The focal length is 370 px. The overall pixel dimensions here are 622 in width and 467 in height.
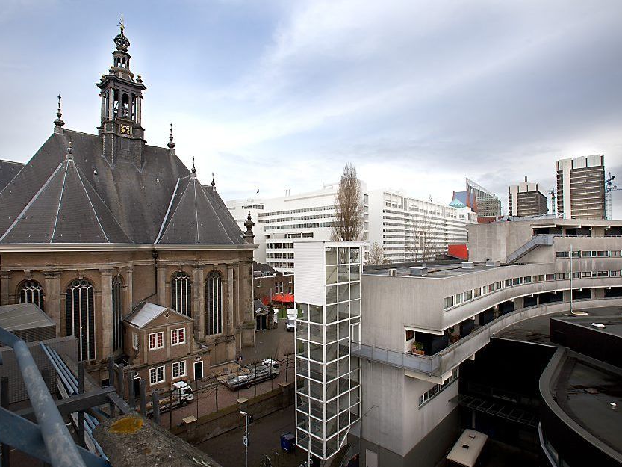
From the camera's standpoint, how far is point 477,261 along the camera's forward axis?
37607mm

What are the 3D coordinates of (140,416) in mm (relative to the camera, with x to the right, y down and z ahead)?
(-1857, 1990, 4052)

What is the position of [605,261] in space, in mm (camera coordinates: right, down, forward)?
(28311, 2677, 35930)

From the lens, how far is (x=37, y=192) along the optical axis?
25.9 metres

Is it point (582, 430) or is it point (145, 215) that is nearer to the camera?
point (582, 430)

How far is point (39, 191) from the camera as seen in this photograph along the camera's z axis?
1012 inches

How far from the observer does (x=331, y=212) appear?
71568 millimetres

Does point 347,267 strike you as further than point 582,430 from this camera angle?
Yes

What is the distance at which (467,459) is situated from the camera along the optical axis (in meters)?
19.3

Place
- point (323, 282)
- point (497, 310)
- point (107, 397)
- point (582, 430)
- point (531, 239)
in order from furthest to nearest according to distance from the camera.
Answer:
1. point (531, 239)
2. point (497, 310)
3. point (323, 282)
4. point (582, 430)
5. point (107, 397)

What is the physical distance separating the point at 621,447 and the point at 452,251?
6214 centimetres

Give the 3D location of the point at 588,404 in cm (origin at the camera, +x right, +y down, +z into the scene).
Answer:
(1089, 673, 1467)

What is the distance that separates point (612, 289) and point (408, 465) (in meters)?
31.8

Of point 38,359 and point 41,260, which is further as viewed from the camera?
point 41,260

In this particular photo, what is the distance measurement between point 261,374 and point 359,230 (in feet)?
80.2

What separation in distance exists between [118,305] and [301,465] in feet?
56.7

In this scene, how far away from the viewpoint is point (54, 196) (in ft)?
84.1

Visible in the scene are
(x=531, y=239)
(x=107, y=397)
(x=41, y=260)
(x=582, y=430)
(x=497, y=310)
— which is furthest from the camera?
(x=531, y=239)

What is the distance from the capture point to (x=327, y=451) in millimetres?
18495

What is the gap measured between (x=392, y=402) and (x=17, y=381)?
15632 mm

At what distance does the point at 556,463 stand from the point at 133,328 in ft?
81.3

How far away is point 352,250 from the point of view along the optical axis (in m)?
19.5

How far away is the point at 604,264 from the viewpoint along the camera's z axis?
118ft
